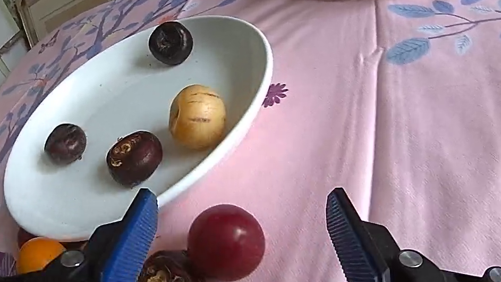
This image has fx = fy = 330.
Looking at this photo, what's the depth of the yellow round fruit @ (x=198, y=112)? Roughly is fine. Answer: 8 in
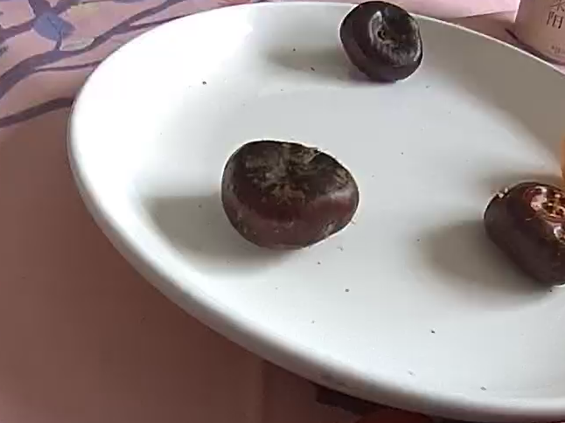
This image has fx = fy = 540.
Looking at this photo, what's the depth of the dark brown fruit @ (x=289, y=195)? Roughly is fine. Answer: 6 in
